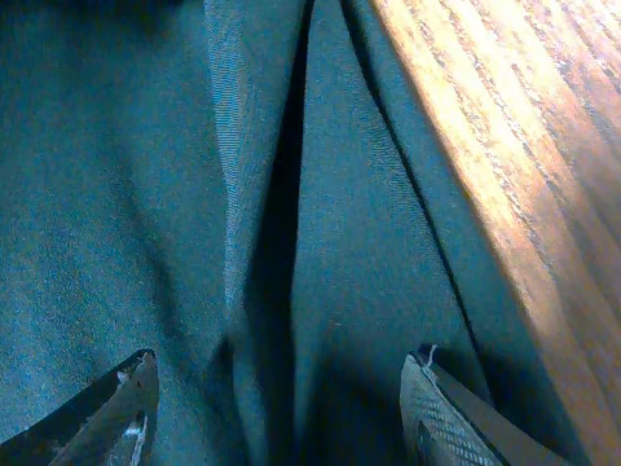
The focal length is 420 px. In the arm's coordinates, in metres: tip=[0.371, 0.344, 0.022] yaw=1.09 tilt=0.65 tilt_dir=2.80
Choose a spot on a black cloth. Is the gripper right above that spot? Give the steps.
Black cloth: pixel (205, 205)
Going straight down, the gripper lands at: (289, 372)
Offset right in the picture: about -0.026 m
Offset up in the picture: about 0.050 m
Picture right, in the arm's axes = (cos(yaw), sin(yaw)) = (cos(1.09), sin(1.09)) = (0.462, 0.887)
Picture up, in the arm's axes = (-sin(yaw), cos(yaw)) = (-0.887, 0.462)
Move = offset right * picture right + offset up * picture up = -0.026 * (0.462, 0.887) + 0.050 * (-0.887, 0.462) = (-0.056, 0.000) m
New position = tip + move = (0.371, 0.344) + (-0.056, 0.000) = (0.315, 0.344) m
Distance to move = sqrt((-0.056)^2 + 0.000^2) = 0.056 m
Lined up (within 0.02 m)? 0.056 >= 0.02, so no
